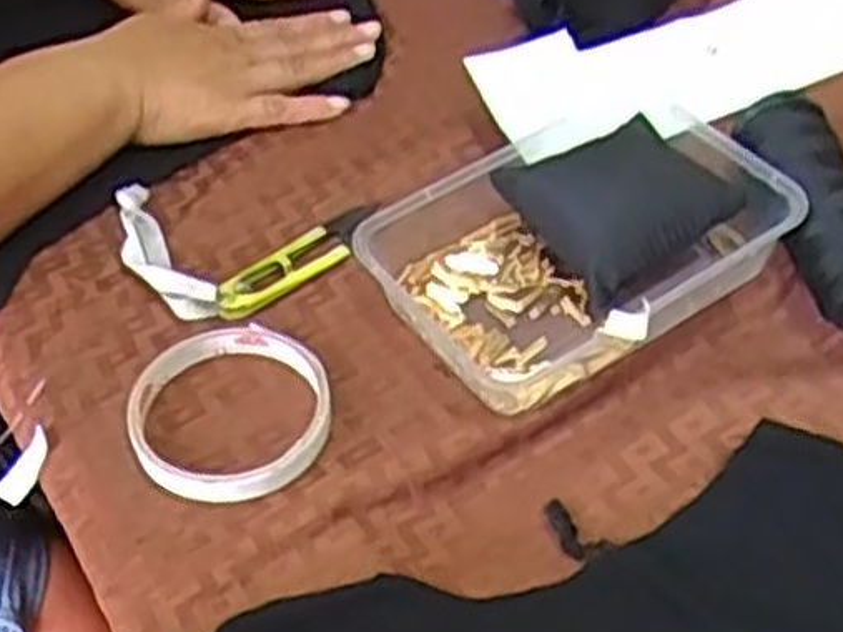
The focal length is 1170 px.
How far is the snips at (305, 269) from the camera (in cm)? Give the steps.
Edge pixels: (216, 303), (376, 208)
Real size ≈ 8.7 cm
Apparent size = √((376 - 216)² + (303 - 208)²) = 186 px
Distance from the camera = focal length · real size / apparent size = 1170 · 8.7 / 186 = 54.7 cm
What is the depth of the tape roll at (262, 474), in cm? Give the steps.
Edge pixels: (125, 414), (332, 414)
Real size ≈ 8.7 cm
Apparent size = 332 - 125 = 207 px
Distance from the camera = focal length · real size / apparent size = 1170 · 8.7 / 207 = 49.2 cm
